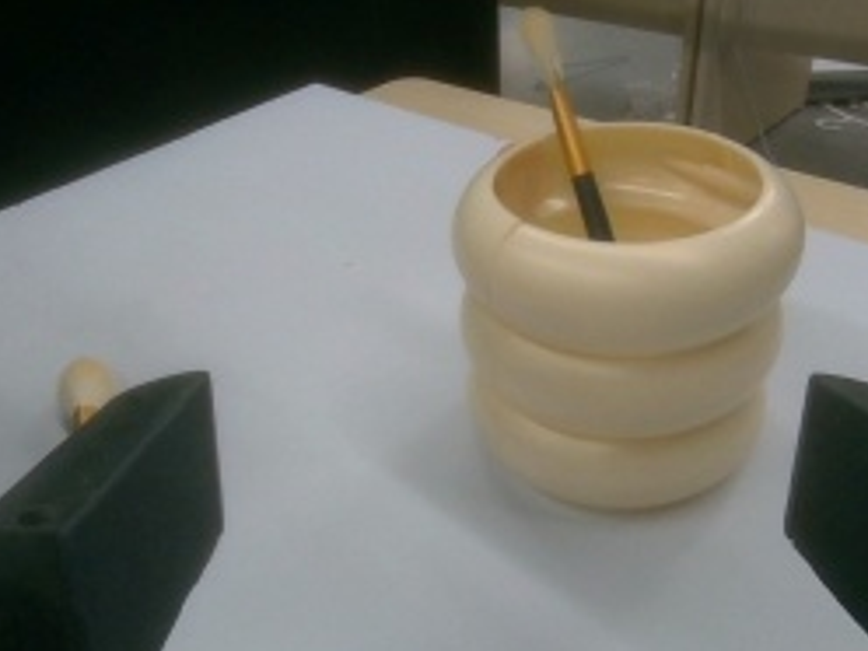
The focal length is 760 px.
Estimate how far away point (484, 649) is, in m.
0.22
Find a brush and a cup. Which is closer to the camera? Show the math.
Brush: pixel (540, 36), depth ≈ 24.3 cm
Cup: pixel (621, 334), depth ≈ 20.1 cm
Depths: 20.1 < 24.3
Closer to the camera: cup
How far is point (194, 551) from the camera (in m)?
0.09
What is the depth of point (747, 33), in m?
1.47
